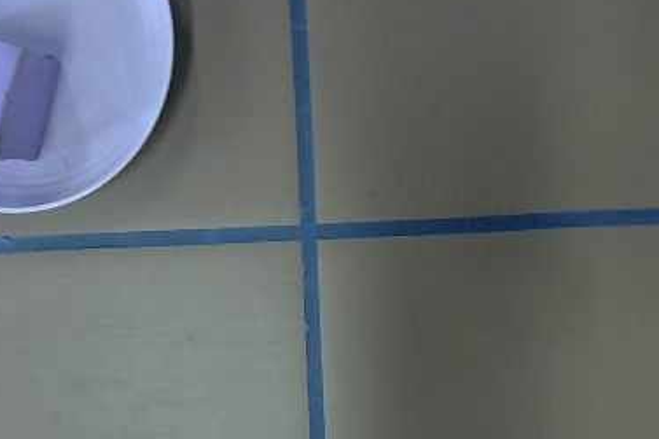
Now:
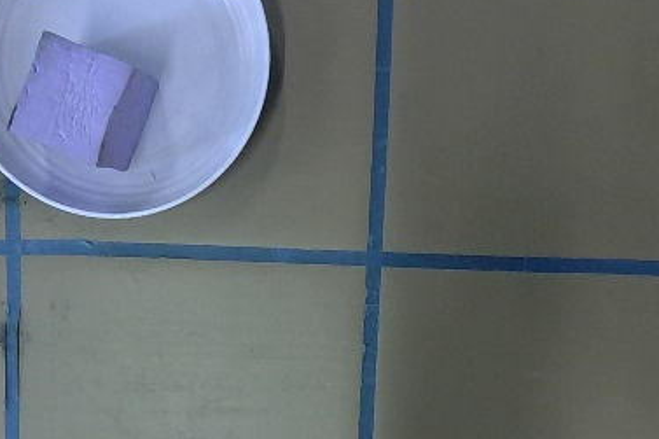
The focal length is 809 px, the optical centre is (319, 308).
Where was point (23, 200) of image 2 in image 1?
out of view
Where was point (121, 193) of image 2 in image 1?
[35, 184]
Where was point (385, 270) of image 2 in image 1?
[321, 243]
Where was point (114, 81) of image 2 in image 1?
[2, 66]
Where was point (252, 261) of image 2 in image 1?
[180, 245]
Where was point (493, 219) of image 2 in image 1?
[431, 180]
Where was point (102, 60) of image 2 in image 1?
out of view
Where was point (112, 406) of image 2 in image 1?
[50, 408]
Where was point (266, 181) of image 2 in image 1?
[186, 158]
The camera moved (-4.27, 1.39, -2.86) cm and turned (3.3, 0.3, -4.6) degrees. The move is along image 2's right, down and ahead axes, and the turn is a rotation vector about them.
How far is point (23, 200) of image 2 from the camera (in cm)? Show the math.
Match in image 1: out of view, so can't triangulate
Depth by eye ≈ 53.6 cm
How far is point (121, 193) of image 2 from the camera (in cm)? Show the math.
Match in image 1: (35, 184)
Lens distortion: small
With the camera's turn undone = (35, 184) rotated by (-3.3, -0.3, 4.6) degrees = (41, 209)
Parallax in x = 41 - 121 = -80 px
Pixels from centre = 41 - 319 = -278 px
Depth = (focal length * move right - pixels from centre * move ahead) / parallax = (809 * (-4.27) - (-278) * (-2.86)) / (-80) = (-3454.43 - 795.08) / (-80) = -4249.51 / (-80) = 53.1 cm
